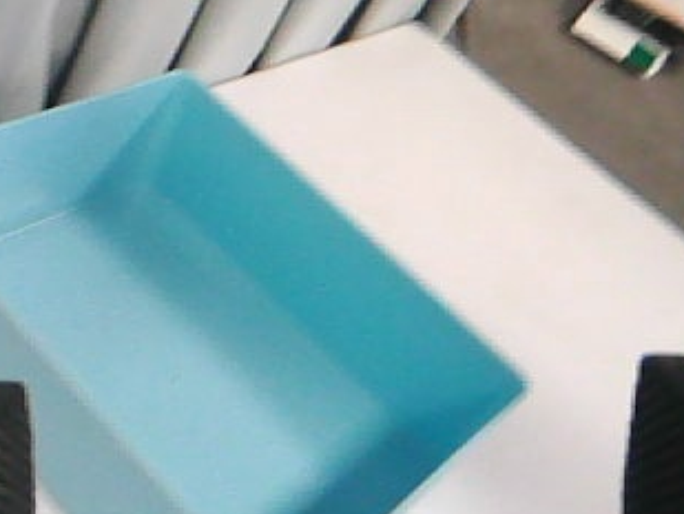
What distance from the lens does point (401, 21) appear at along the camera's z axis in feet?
3.796

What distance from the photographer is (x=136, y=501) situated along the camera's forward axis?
541mm

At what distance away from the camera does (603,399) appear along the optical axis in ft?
2.787

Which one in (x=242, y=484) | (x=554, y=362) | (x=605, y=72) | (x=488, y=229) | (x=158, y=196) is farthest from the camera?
(x=605, y=72)

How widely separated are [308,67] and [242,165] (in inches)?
11.18

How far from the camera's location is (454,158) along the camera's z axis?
1.006 m

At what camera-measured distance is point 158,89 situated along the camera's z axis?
2.397ft

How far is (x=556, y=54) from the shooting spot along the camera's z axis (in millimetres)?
1268

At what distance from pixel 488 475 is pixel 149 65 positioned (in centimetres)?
38.9

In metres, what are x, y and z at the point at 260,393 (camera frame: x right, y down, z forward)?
(-0.052, 0.086, 0.702)

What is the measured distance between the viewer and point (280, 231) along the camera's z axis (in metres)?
0.745

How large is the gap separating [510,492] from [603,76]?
67.2 centimetres

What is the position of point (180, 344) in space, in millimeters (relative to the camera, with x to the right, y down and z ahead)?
(-103, 55, 702)

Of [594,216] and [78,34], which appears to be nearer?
[78,34]

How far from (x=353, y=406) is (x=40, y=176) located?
9.87 inches

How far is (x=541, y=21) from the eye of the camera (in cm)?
131.7

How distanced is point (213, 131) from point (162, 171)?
0.060 m

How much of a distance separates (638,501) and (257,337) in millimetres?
626

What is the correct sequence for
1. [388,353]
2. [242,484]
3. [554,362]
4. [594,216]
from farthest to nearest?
[594,216] → [554,362] → [388,353] → [242,484]

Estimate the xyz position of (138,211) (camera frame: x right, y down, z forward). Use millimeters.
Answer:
(-143, -32, 765)

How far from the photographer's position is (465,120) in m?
1.063

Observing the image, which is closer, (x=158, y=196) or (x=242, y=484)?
(x=242, y=484)

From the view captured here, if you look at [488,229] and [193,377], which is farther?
[488,229]
